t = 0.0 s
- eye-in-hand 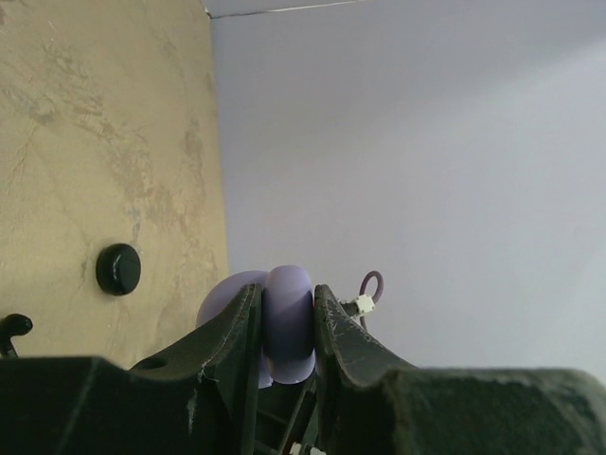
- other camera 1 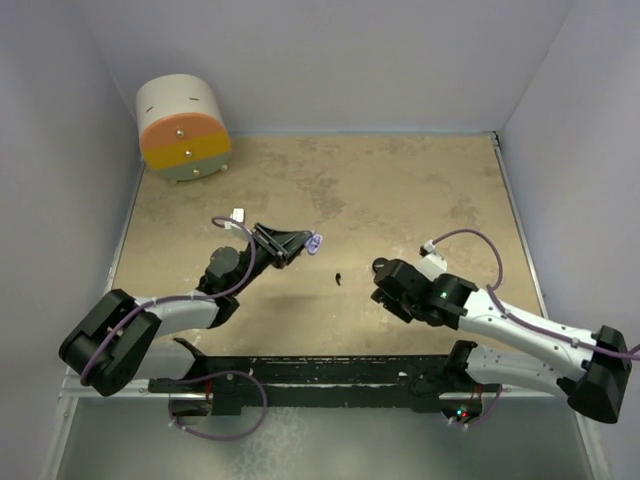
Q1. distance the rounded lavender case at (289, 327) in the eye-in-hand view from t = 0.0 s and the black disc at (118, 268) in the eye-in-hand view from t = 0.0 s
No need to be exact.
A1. 0.26 m

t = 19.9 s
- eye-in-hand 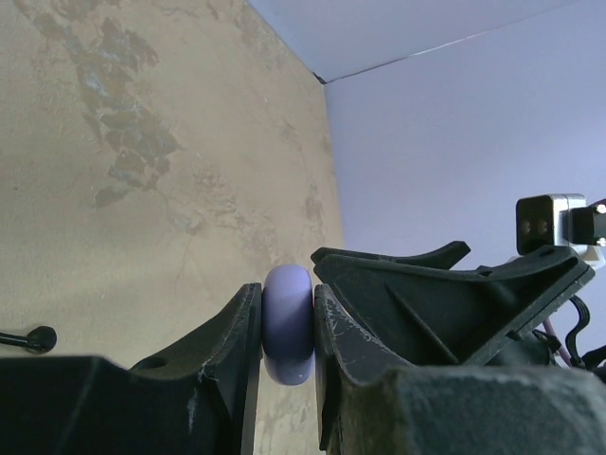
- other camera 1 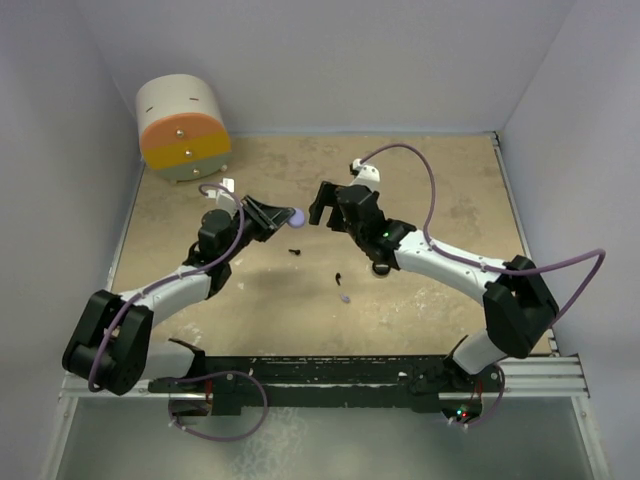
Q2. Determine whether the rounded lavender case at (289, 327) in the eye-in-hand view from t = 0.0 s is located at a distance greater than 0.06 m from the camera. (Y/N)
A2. Y

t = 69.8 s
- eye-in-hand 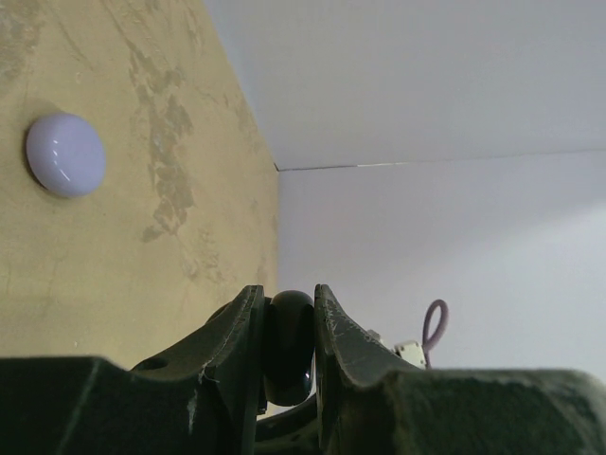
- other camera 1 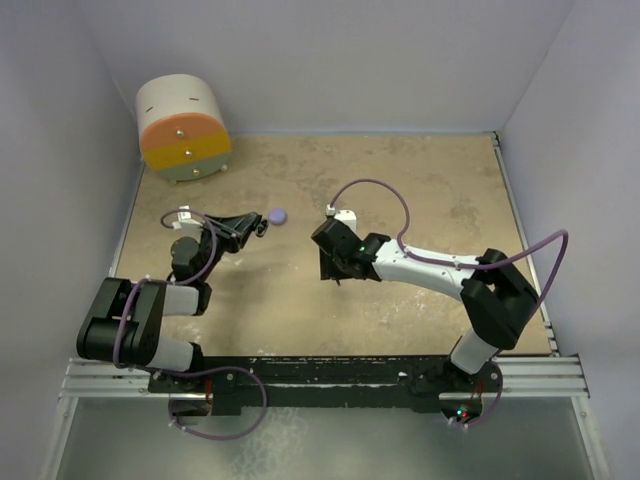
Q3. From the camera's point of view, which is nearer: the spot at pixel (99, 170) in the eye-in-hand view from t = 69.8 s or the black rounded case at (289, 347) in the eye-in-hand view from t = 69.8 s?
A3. the black rounded case at (289, 347) in the eye-in-hand view from t = 69.8 s

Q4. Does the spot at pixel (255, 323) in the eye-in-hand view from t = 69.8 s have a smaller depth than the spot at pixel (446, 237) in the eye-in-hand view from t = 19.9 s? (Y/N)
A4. Y

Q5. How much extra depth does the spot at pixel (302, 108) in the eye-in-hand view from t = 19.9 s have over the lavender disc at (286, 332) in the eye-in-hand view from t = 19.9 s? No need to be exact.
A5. 0.56 m

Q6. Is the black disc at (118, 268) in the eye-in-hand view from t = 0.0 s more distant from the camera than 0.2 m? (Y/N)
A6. Y

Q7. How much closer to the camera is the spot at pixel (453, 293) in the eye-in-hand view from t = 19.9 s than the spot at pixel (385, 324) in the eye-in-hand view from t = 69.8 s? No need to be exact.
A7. 0.67 m

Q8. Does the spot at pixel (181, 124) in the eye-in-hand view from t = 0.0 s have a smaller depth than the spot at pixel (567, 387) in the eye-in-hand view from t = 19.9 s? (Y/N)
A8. N

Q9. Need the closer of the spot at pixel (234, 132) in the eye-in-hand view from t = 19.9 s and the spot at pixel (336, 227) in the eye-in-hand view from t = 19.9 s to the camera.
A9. the spot at pixel (234, 132) in the eye-in-hand view from t = 19.9 s

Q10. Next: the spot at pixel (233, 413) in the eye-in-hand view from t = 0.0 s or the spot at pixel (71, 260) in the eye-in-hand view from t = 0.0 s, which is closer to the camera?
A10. the spot at pixel (233, 413) in the eye-in-hand view from t = 0.0 s

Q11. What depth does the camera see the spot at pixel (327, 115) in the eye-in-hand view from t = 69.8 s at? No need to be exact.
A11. 0.77 m

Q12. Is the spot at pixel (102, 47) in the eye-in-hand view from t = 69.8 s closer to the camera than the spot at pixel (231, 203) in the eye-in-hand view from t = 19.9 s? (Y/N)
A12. Y

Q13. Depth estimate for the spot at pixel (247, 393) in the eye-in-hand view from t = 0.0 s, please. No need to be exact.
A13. 0.10 m

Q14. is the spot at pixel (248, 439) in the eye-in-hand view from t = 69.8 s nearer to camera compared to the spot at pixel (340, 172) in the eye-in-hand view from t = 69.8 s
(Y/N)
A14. Y

